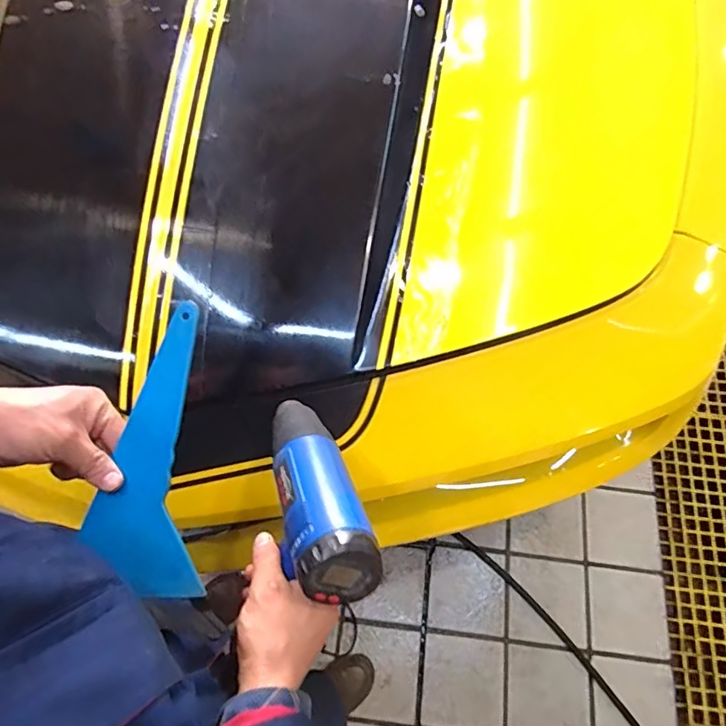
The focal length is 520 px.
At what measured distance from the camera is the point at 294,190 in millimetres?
831

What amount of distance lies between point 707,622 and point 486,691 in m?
0.619

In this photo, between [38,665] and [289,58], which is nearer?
[38,665]

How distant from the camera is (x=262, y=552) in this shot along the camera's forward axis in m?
0.466

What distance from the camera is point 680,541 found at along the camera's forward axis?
145.4cm

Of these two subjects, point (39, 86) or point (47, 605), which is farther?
point (39, 86)

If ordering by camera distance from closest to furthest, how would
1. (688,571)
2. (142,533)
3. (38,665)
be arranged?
(38,665)
(142,533)
(688,571)

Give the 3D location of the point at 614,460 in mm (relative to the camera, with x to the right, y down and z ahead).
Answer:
(440, 172, 908)

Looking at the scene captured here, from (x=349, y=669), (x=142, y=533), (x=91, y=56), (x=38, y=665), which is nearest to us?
(x=38, y=665)

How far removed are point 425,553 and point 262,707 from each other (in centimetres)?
107.6

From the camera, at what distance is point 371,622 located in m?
1.343

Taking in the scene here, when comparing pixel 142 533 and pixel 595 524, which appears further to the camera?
pixel 595 524

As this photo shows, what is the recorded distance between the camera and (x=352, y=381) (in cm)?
69.8

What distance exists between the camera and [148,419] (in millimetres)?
468

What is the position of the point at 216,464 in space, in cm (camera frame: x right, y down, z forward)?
(-20.1, 13.9, 70.8)

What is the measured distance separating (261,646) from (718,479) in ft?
5.187

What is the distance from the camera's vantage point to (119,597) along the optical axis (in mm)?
318

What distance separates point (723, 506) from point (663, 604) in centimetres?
34.8

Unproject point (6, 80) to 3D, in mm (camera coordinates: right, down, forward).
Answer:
(-582, -461, 845)

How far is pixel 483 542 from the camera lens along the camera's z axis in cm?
141.9

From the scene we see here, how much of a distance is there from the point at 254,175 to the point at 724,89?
30.83 inches

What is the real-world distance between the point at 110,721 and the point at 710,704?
1.582 metres

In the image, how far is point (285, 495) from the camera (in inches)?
18.32
